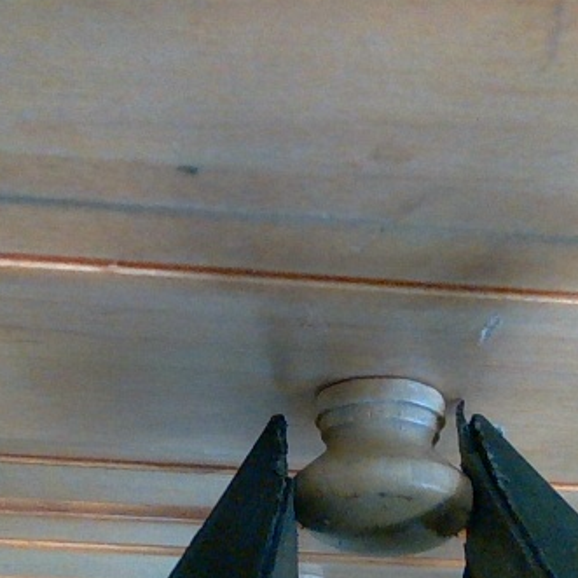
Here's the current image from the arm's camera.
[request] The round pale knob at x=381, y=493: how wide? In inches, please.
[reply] 0.7 inches
